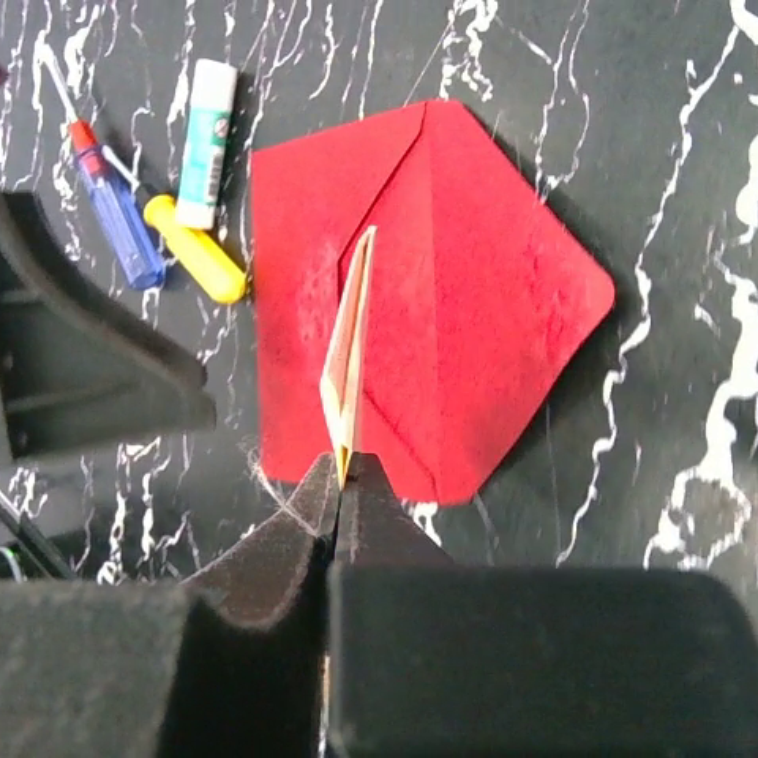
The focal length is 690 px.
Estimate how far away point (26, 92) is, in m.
0.495
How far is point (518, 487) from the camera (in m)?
0.263
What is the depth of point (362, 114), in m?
0.297
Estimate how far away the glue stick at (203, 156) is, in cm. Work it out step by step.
True size ≈ 8.1 cm
Edge pixels: (194, 228), (216, 62)
Apparent size = √((216 − 194)² + (228 − 62)²) = 167 px
Distance = focal length × true size ÷ apparent size = 690 × 8.1 ÷ 167 = 33.5 cm
